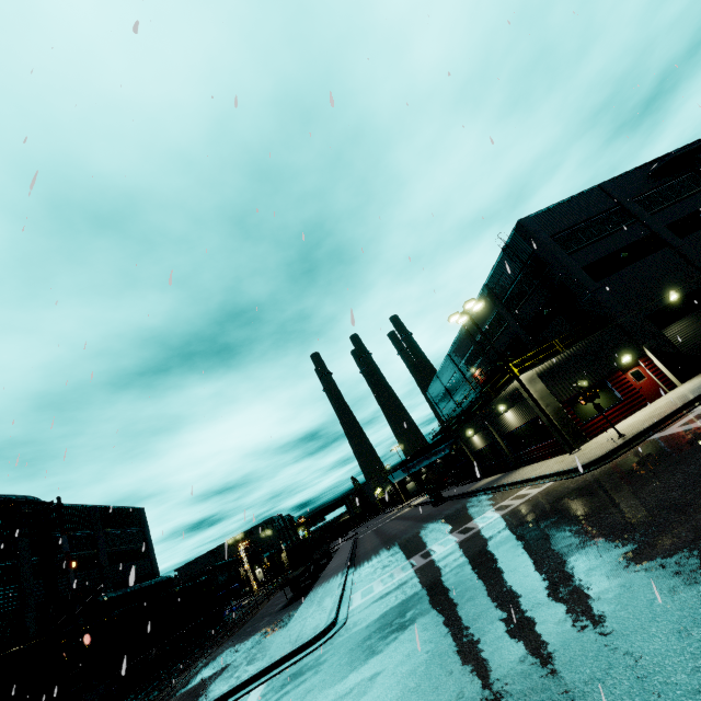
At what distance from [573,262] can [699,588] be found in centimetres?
2487

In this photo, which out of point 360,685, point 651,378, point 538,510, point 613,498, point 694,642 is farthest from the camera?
point 651,378

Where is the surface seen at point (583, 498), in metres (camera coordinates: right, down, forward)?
(7.36, 4.69, 11.09)

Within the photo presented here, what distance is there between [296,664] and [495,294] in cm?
3102

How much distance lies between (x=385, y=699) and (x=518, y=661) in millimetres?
2673

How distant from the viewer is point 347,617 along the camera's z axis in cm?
1313

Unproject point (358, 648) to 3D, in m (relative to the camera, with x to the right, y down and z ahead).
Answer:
(0.22, 7.97, 9.36)

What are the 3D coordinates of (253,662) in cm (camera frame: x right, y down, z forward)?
(-368, 1181, 1329)

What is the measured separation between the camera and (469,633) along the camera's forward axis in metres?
6.83

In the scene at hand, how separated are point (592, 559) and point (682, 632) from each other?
3181 millimetres

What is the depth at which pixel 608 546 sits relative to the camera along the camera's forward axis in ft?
23.4

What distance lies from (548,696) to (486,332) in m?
36.1

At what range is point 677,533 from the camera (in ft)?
20.1

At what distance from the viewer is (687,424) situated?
12750 mm

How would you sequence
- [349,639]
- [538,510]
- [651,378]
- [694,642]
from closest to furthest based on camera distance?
1. [694,642]
2. [349,639]
3. [538,510]
4. [651,378]

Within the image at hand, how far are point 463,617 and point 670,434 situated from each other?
10787 millimetres

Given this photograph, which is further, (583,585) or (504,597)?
(504,597)

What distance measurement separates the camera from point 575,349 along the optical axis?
2209cm

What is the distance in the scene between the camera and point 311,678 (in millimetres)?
9195

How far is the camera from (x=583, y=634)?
498 cm

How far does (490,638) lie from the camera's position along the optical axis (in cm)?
626

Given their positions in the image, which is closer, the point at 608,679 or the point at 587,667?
the point at 608,679

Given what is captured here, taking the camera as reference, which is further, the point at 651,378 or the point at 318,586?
the point at 318,586
